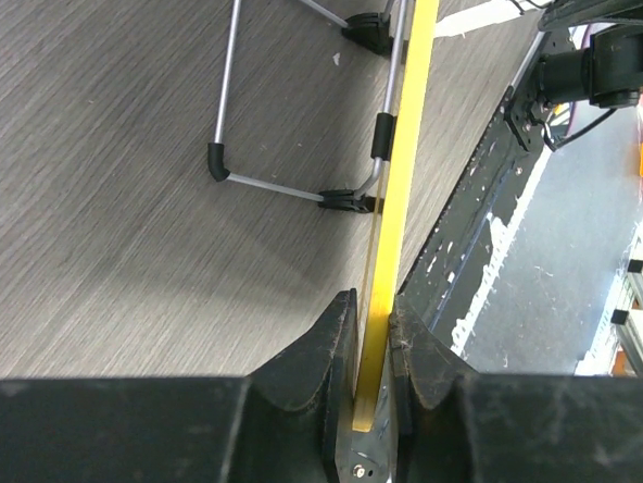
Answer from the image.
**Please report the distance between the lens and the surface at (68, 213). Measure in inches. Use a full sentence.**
The camera is separated from the surface at (68, 213) by 11.3 in.

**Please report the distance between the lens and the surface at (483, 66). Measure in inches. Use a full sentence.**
The camera is separated from the surface at (483, 66) by 20.4 in.

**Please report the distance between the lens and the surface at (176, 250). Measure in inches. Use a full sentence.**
The camera is separated from the surface at (176, 250) by 12.8 in.

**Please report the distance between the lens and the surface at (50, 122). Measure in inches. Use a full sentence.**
The camera is separated from the surface at (50, 122) by 11.0 in.

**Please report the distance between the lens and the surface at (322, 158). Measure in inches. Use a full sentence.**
The camera is separated from the surface at (322, 158) by 15.4 in.

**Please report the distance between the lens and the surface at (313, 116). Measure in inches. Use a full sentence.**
The camera is separated from the surface at (313, 116) by 15.0 in.

